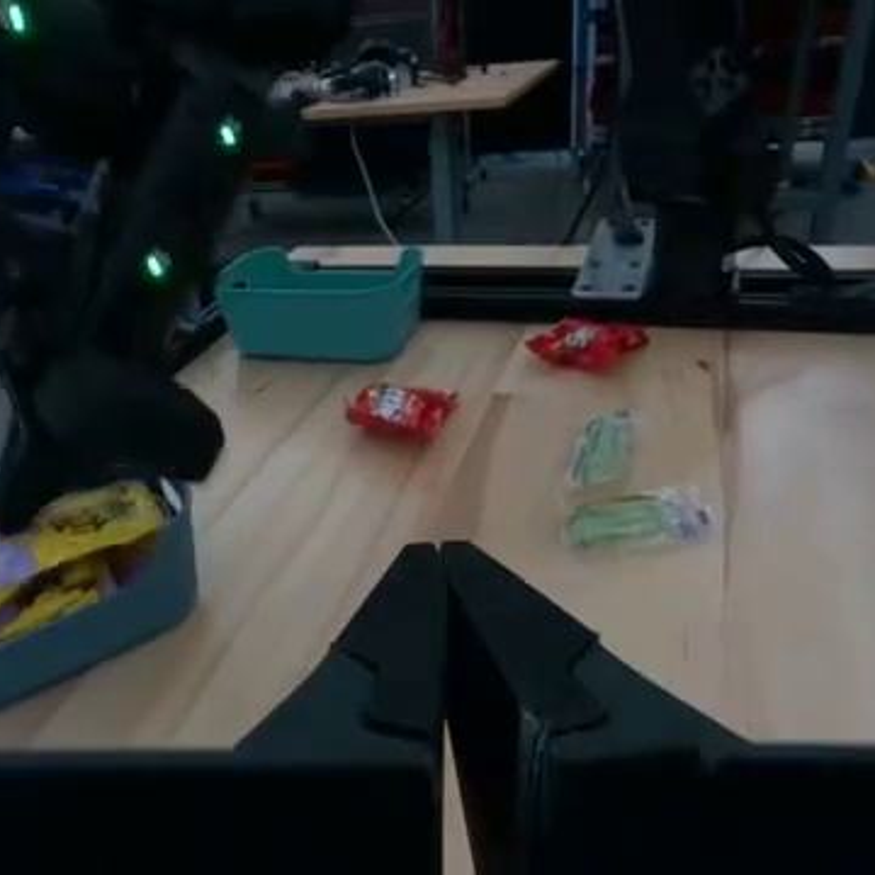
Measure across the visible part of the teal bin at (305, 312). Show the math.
True size ≈ 15.0 cm
Edge pixels: (219, 305), (419, 305)
Apparent size = 419 - 219 = 200 px
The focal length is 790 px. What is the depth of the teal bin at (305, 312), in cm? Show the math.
Distance = focal length · true size / apparent size = 790 · 15.0 / 200 = 59.2 cm
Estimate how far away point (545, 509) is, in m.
0.406
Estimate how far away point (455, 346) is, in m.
0.588
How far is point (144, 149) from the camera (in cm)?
28.7
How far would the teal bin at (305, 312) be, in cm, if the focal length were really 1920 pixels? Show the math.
Distance = focal length · true size / apparent size = 1920 · 15.0 / 200 = 144.0 cm
